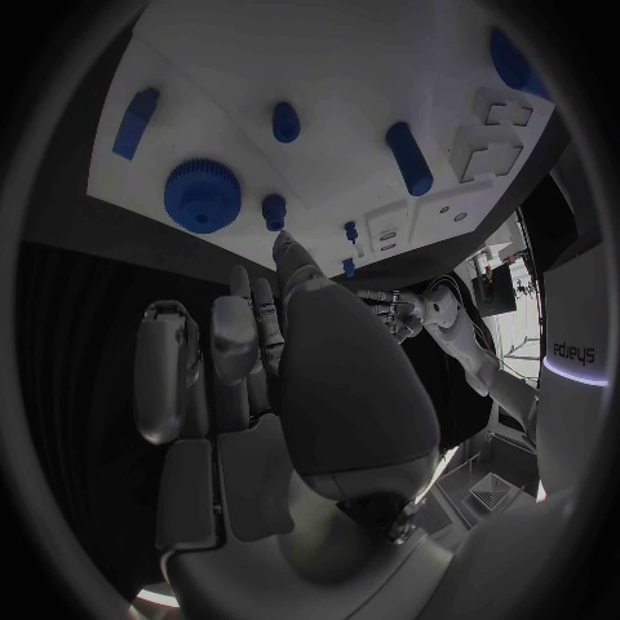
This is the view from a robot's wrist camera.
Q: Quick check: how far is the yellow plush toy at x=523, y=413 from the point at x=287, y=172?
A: There isn't a yellow plush toy in this view.
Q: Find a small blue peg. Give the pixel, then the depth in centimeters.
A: x=273, y=208, 13.8 cm
